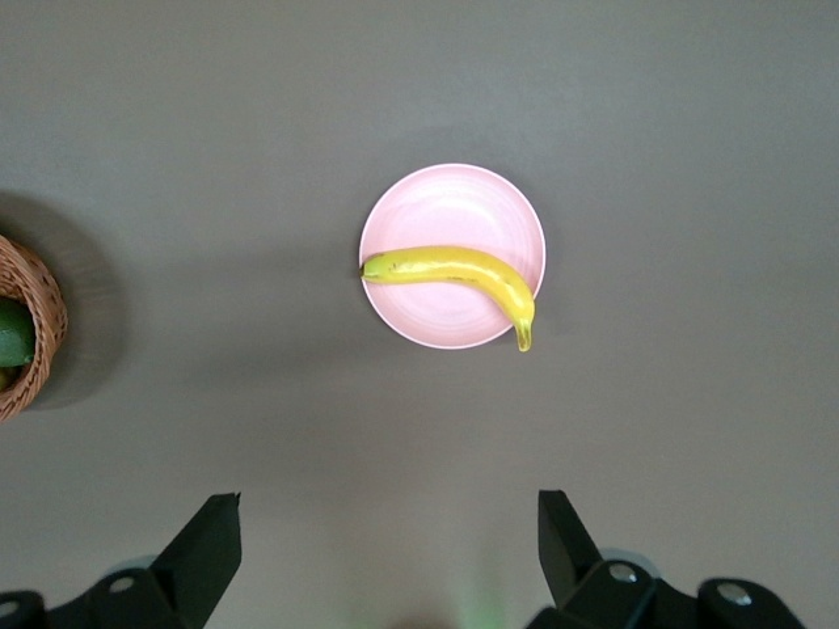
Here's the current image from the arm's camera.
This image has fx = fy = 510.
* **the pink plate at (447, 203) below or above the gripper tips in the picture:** Above
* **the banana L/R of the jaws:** Right
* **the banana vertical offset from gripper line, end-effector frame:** Up 7.0 cm
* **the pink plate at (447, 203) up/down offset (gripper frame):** Up 13.5 cm
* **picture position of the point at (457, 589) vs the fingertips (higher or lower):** Lower
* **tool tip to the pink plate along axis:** 39.6 cm
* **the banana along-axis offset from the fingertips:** 37.2 cm
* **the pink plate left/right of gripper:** Right
